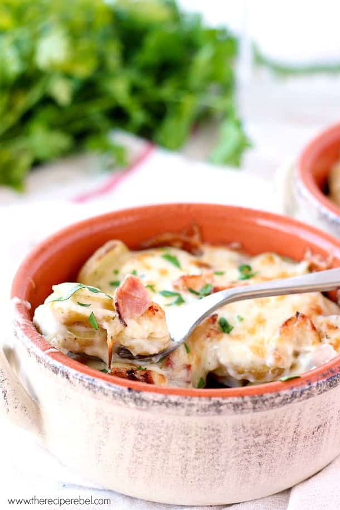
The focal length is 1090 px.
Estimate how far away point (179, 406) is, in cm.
38.2
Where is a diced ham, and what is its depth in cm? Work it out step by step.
Position in the image: (131, 299)
Opposite edges: (125, 325), (134, 276)
Apparent size = √((134 - 125)² + (325 - 276)²) = 50 px
Actual size ≈ 1.9 cm
Distance from the camera = focal length · actual size / apparent size = 1090 · 1.9 / 50 = 41.4 cm
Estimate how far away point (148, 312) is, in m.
0.414
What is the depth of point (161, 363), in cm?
42.3
